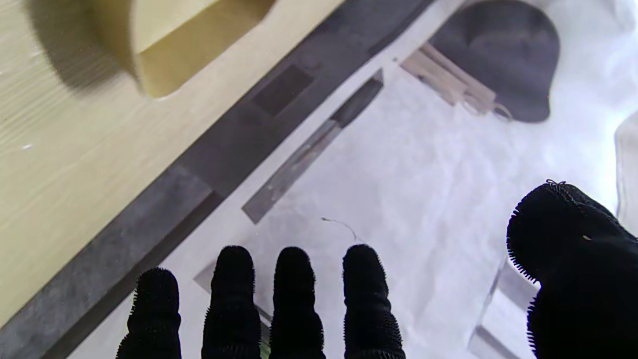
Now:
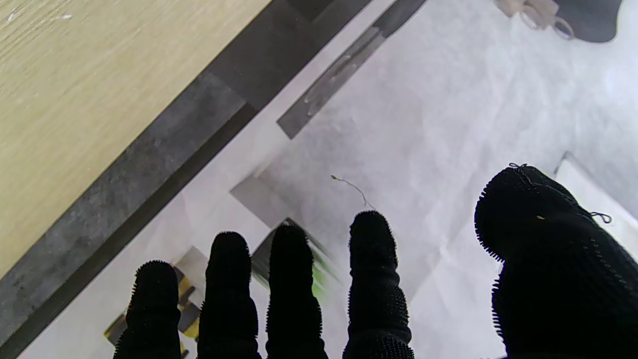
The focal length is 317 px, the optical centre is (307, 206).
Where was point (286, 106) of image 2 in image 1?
[251, 193]
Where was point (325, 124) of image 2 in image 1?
[288, 208]
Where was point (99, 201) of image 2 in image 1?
[59, 294]
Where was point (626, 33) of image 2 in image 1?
[558, 113]
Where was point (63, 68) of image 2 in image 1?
[24, 185]
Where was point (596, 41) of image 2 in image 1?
[532, 121]
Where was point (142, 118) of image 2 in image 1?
[108, 211]
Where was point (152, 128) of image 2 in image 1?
[120, 218]
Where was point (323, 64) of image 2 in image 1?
[285, 153]
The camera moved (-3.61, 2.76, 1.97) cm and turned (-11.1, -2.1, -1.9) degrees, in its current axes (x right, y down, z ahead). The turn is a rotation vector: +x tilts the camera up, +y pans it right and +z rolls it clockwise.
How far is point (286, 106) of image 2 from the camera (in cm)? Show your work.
In image 1: (251, 193)
Lens distortion: small
With the camera's turn undone = (251, 193) rotated by (11.1, 2.1, 1.9) degrees = (263, 129)
Shift in x = 263 - 286 = -23 px
Pixels from centre = 263 - 307 = -44 px
Depth = (focal length · move right - pixels from centre · move ahead) / shift = (317 · (-3.61) - (-44) · 1.97) / (-23) = (-1144.37 - (-86.68)) / (-23) = -1057.69 / (-23) = 46.0 cm
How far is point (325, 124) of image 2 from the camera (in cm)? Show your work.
In image 1: (288, 208)
Lens distortion: small
With the camera's turn undone = (288, 208) rotated by (11.1, 2.1, 1.9) degrees = (300, 145)
Shift in x = 300 - 325 = -25 px
Pixels from centre = 300 - 307 = -7 px
Depth = (focal length · move right - pixels from centre · move ahead) / shift = (317 · (-3.61) - (-7) · 1.97) / (-25) = (-1144.37 - (-13.79)) / (-25) = -1130.58 / (-25) = 45.2 cm
